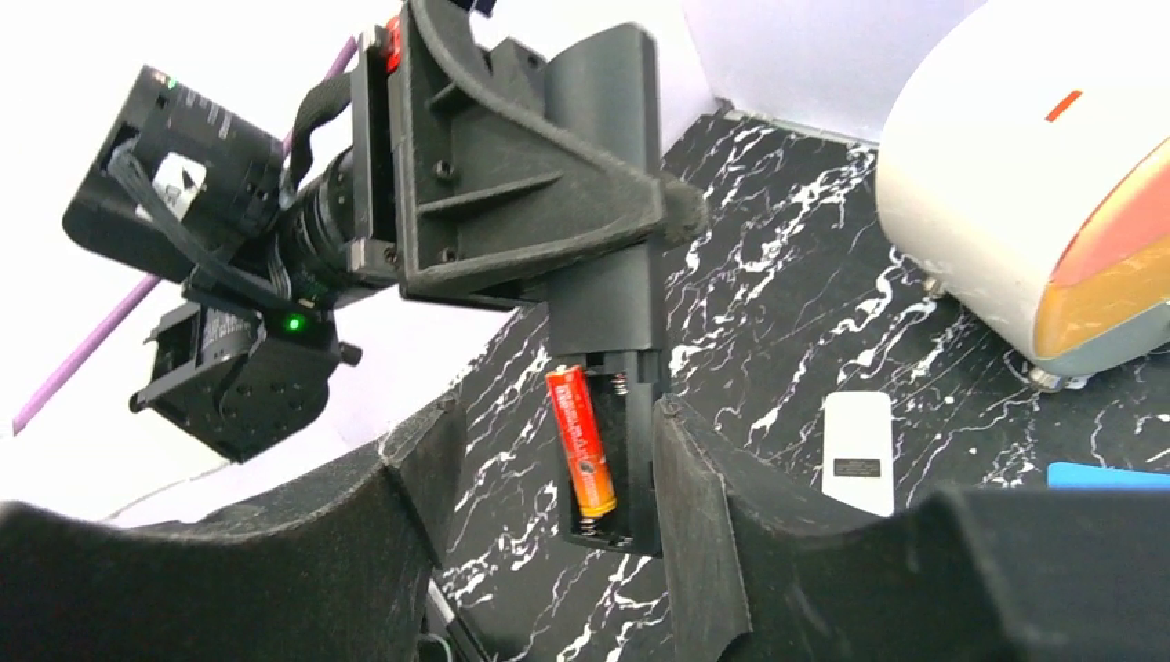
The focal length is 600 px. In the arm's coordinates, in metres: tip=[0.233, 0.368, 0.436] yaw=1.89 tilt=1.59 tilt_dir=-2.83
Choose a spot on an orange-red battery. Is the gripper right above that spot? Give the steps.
Orange-red battery: pixel (566, 378)
Where the gripper would land: (594, 449)
Gap right in the image: about -0.002 m
Gap up in the image: about 0.015 m
Image right, in the arm's axes = (cos(yaw), sin(yaw)) = (cos(1.89), sin(1.89)) = (-0.314, 0.949)
Image up, in the arm's axes = (-sin(yaw), cos(yaw)) = (-0.949, -0.314)
Move = gap right * image right + gap up * image up = -0.002 * (-0.314, 0.949) + 0.015 * (-0.949, -0.314) = (-0.014, -0.007) m
Goal = tip + move = (0.233, 0.368) + (-0.014, -0.007) = (0.219, 0.361) m
Distance to move = sqrt((-0.014)^2 + (-0.007)^2) = 0.016 m
Lined up (within 0.02 m)? 0.016 < 0.02, so yes
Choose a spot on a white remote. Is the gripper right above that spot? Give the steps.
White remote: pixel (858, 417)
Where the gripper would land: (594, 449)
Gap right in the image: about 0.081 m
Gap up in the image: about 0.202 m
Image right, in the arm's axes = (cos(yaw), sin(yaw)) = (cos(1.89), sin(1.89)) = (-0.314, 0.949)
Image up, in the arm's axes = (-sin(yaw), cos(yaw)) = (-0.949, -0.314)
Move = gap right * image right + gap up * image up = 0.081 * (-0.314, 0.949) + 0.202 * (-0.949, -0.314) = (-0.217, 0.013) m
Goal = tip + move = (0.233, 0.368) + (-0.217, 0.013) = (0.016, 0.381) m
Distance to move = sqrt((-0.217)^2 + 0.013^2) = 0.217 m
Lined up (within 0.02 m)? 0.217 >= 0.02, so no
